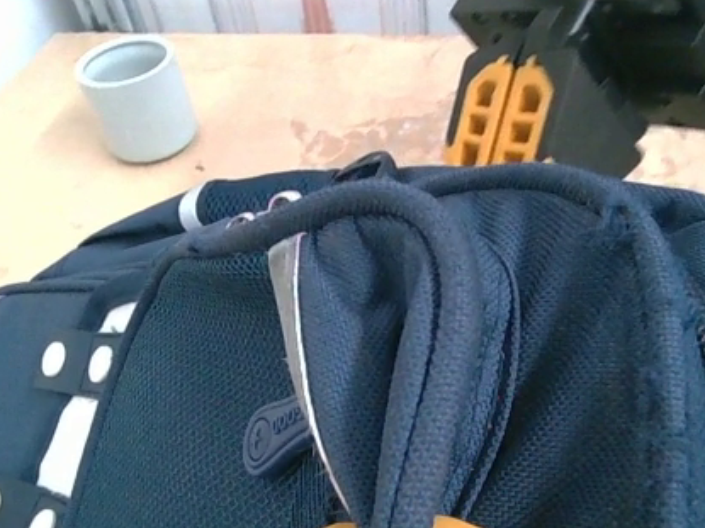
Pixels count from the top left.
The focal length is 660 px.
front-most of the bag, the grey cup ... the bag
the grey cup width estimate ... 7.0 cm
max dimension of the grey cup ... 10.0 cm
